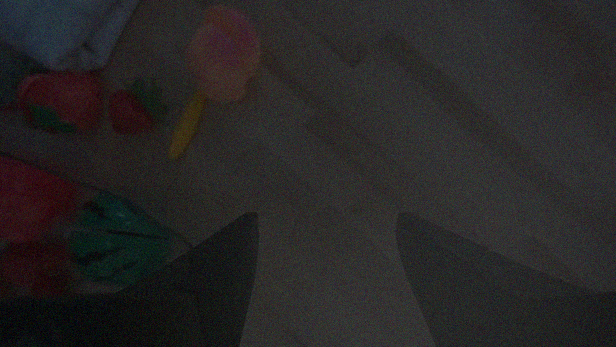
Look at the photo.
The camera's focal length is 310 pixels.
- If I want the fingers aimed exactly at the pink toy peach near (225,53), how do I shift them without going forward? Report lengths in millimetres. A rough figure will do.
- 64 millimetres to the left and 57 millimetres up.
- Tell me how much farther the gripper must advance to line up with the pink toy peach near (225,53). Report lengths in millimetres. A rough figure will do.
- 118 millimetres more.
